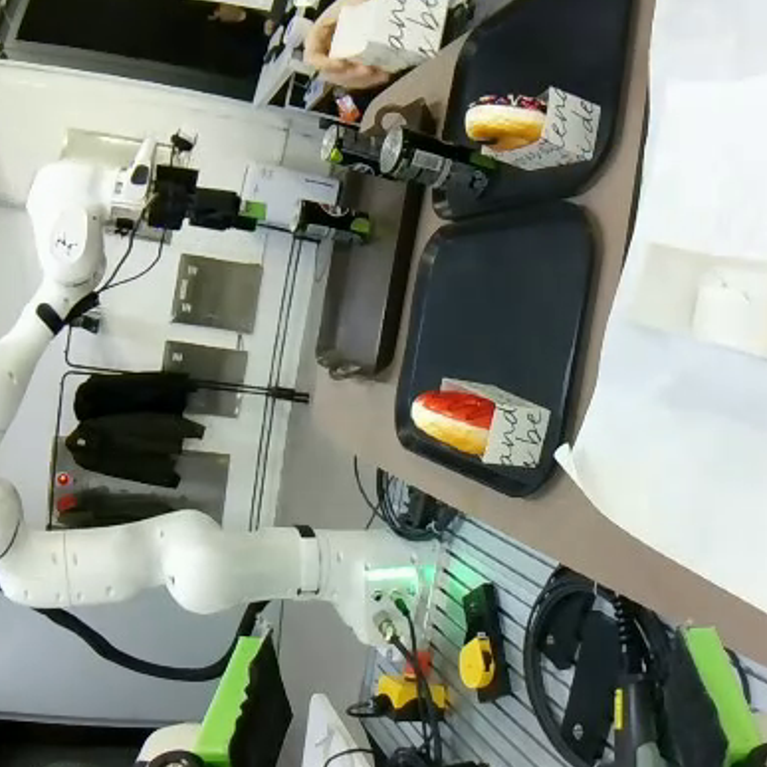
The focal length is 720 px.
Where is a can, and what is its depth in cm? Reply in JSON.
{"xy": [411, 157], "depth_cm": 66.2}
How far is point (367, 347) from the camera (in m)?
0.873
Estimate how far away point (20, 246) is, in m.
2.709
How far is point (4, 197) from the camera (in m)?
2.646
